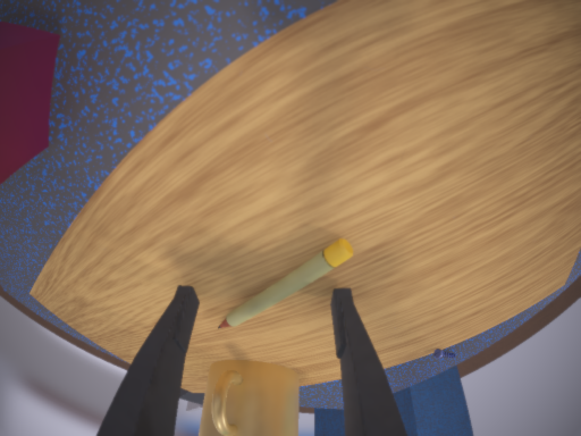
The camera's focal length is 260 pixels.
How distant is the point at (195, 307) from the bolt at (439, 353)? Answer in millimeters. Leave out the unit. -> 215
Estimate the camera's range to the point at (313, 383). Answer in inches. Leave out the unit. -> 9.7
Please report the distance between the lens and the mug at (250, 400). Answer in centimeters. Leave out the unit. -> 17.4
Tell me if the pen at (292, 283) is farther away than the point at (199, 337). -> No.
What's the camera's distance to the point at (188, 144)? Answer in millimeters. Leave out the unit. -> 84
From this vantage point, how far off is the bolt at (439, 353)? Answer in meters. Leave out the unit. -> 0.192
